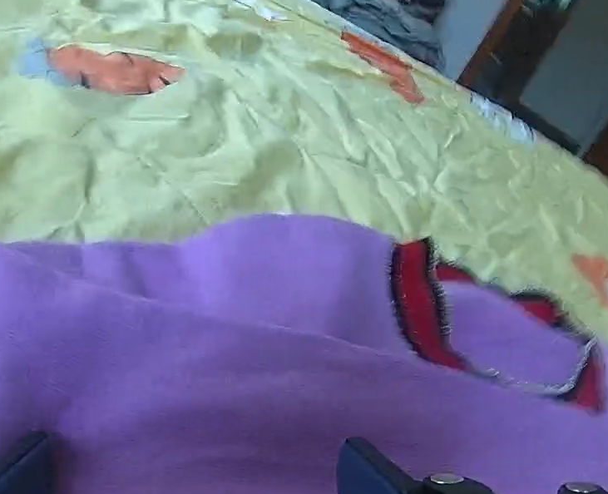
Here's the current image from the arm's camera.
Please tell me the depth of the collar at (496,328) as seen from the camera. Use centimetres. A rough figure will do. Tell me briefly.
30cm from the camera.
Quick one: how much further out is the surface at (536,2) than the surface at (122,33)? Use centimetres. A rough figure will do. Tell me briefly.
Something like 355cm.
Calculate the distance from the collar at (496,328) to the surface at (250,254). Use centimetres. A rough figure will do. Tell me briefly.
That's roughly 14cm.
How far is the surface at (250,254) from me, looking through this camera? Use centimetres. A rough figure will do. Tell me briefly.
The camera is 23cm from the surface at (250,254).
